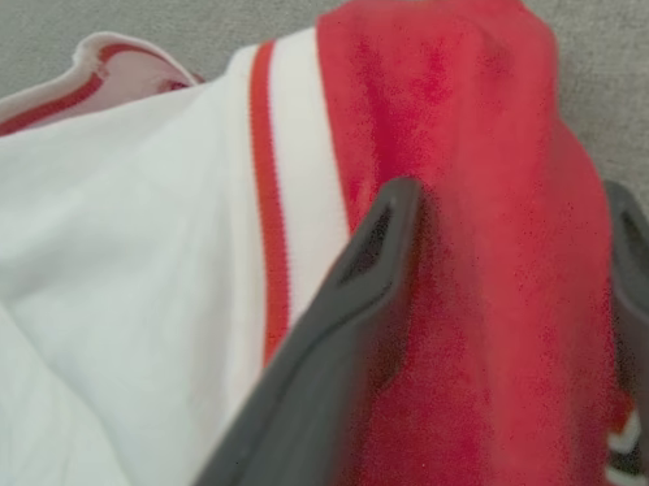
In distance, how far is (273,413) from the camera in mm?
74

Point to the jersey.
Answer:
(111, 286)

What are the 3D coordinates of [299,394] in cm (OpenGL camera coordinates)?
(-0.2, -1.6, -7.6)

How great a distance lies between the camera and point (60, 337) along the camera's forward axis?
140 mm

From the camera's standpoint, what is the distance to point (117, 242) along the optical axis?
136mm

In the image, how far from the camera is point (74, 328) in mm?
139

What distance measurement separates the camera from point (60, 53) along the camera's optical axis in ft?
1.088

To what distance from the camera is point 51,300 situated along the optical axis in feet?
0.463

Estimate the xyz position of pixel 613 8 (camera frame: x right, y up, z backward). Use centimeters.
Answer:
(7.4, 6.2, -15.1)

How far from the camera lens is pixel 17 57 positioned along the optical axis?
0.358 metres

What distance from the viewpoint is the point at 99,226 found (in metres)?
0.137
